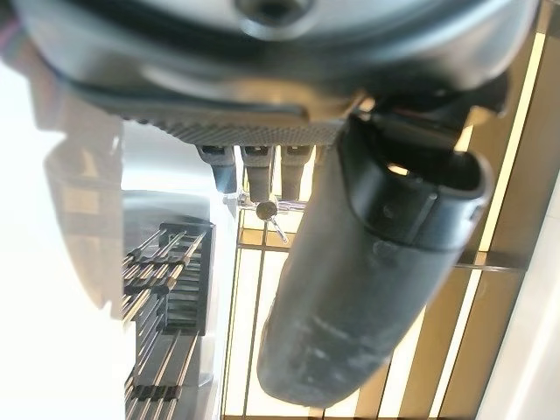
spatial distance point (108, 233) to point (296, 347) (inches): 2.4
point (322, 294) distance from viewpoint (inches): 2.6
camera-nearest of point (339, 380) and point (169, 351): point (339, 380)
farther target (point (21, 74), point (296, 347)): point (296, 347)
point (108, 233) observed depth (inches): 3.0
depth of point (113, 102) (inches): 2.3
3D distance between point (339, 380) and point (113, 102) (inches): 3.5
